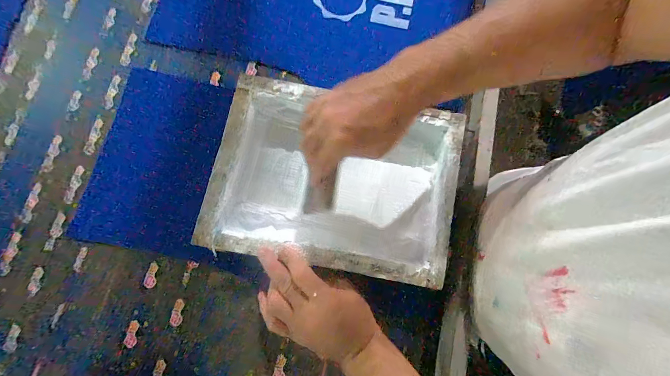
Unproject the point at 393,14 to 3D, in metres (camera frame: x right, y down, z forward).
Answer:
(0.099, -0.293, 0.508)

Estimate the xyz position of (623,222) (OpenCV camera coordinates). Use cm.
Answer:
(21.3, 2.6, 22.2)

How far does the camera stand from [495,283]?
0.350 metres

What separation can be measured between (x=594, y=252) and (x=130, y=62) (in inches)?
25.48

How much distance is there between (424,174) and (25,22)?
70.9 centimetres

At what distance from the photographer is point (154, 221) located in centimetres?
45.0

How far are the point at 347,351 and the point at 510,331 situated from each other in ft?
0.585

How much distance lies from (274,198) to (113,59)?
359 millimetres

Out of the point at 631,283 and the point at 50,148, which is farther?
the point at 50,148

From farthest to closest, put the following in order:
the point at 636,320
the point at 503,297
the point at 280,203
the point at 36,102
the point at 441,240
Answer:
1. the point at 36,102
2. the point at 280,203
3. the point at 441,240
4. the point at 503,297
5. the point at 636,320

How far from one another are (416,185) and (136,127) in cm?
44.4

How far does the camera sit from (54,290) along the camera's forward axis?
16.42 inches

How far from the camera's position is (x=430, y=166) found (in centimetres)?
44.6

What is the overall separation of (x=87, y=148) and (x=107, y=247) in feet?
0.516

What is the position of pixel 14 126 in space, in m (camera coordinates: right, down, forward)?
(-0.500, -0.097, 0.470)

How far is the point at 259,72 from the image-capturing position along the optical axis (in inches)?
19.28

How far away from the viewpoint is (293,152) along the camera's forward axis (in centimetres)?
45.9

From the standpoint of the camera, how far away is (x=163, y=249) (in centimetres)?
43.6

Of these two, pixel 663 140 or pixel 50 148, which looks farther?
pixel 50 148

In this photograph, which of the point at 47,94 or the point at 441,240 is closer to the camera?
the point at 441,240

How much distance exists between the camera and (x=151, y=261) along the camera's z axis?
42.9cm

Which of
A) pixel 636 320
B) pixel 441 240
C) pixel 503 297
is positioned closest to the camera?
pixel 636 320

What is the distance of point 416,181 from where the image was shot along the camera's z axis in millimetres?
442
